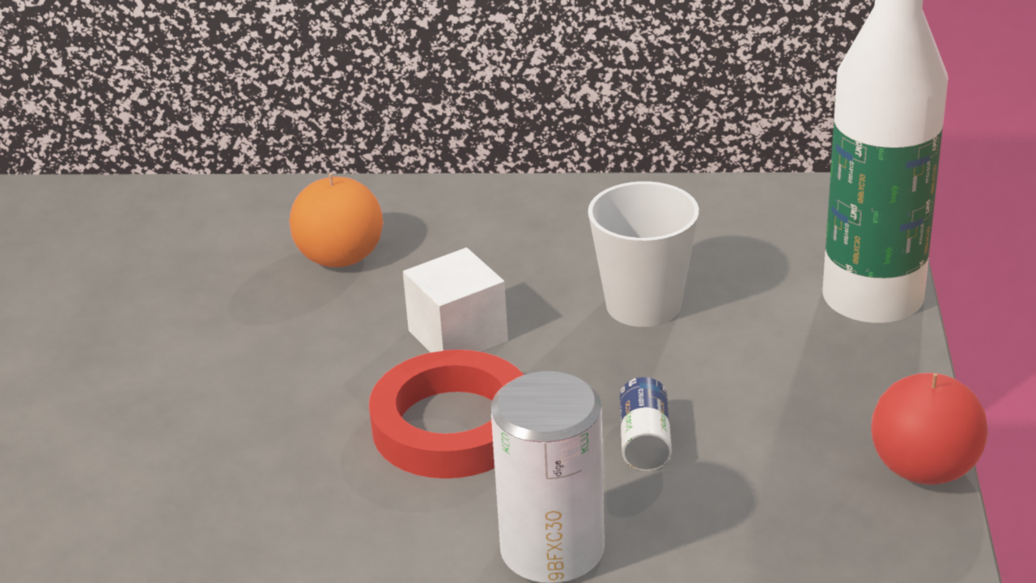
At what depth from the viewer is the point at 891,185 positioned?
48.08 inches

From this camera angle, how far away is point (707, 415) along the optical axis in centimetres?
120.8

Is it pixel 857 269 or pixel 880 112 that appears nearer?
pixel 880 112

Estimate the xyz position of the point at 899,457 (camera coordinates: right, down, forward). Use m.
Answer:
(0.244, 0.106, 1.111)

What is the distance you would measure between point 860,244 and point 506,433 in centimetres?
36.8

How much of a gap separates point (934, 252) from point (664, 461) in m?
1.50

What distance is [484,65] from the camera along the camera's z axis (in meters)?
1.79

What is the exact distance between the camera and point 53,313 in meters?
1.35

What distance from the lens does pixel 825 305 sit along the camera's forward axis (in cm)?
131.0

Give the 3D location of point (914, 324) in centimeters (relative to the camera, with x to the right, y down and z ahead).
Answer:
(29.4, 2.4, 128.6)

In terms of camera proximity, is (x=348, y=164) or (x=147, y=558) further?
(x=348, y=164)

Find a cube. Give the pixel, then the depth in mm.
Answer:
(456,304), 1245 mm

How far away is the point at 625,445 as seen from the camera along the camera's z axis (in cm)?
115.1

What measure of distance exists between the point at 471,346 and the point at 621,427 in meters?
0.15

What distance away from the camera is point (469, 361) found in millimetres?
1232

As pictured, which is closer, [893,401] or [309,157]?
[893,401]

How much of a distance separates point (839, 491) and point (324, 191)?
46.8 cm

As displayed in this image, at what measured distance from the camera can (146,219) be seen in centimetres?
145.6
